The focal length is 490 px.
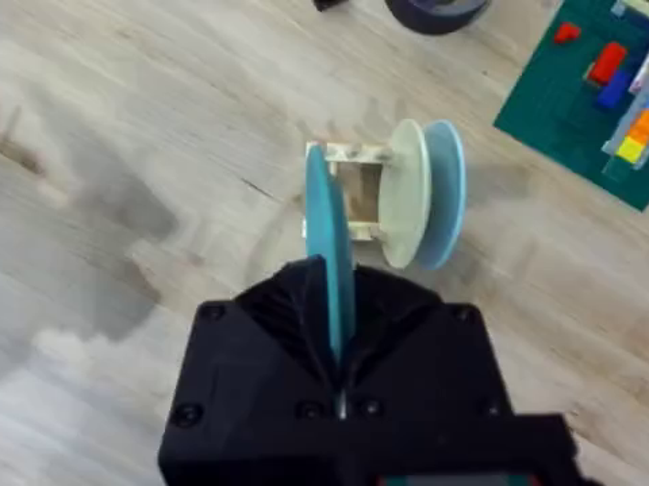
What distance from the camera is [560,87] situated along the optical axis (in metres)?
0.432

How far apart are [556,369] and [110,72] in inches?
19.04

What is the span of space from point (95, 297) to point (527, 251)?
0.393 metres

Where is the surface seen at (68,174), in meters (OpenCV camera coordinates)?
(-0.226, -0.060, 0.440)

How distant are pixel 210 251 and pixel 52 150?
16.4 centimetres

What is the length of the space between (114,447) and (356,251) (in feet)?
0.939

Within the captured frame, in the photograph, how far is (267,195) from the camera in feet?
1.451

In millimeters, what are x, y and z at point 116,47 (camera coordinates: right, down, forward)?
(-181, -171, 432)

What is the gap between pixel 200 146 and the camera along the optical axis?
0.438m

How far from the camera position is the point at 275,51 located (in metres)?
0.433

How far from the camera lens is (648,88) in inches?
14.57

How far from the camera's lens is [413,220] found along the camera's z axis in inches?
13.81

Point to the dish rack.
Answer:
(354, 203)

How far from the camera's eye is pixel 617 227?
44.5cm

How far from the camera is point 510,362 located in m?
0.456
